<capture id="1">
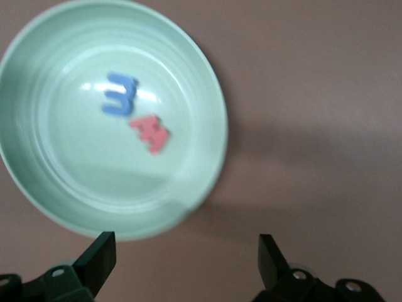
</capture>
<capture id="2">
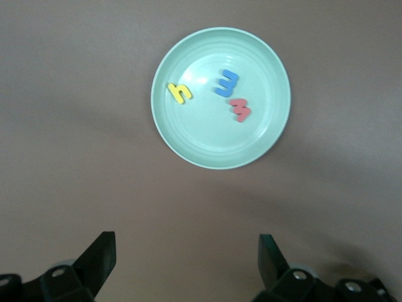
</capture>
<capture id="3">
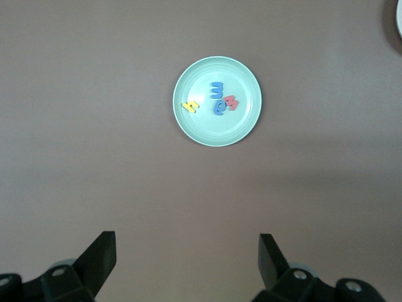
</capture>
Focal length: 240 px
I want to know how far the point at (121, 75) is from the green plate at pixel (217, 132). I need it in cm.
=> 26.6 cm
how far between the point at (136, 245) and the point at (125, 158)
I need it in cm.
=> 23.7 cm
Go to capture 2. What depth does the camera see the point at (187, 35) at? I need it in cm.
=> 35.7 cm
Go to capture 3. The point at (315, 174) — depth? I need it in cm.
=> 57.9 cm
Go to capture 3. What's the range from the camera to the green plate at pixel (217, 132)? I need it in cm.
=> 57.6 cm
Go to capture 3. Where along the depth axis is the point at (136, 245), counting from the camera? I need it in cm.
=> 65.2 cm
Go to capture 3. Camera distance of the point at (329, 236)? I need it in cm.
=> 60.2 cm
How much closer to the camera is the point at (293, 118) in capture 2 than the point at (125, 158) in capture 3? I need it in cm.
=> 24.3 cm
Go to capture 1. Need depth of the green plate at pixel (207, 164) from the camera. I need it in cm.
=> 21.0 cm
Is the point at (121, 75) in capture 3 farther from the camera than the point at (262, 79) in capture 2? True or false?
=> true
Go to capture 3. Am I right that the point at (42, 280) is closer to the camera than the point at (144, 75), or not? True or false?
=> true
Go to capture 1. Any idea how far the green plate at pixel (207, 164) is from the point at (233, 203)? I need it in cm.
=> 5.5 cm
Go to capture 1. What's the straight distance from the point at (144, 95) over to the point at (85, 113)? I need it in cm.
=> 5.8 cm
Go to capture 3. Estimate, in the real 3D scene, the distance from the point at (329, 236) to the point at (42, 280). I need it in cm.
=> 65.0 cm
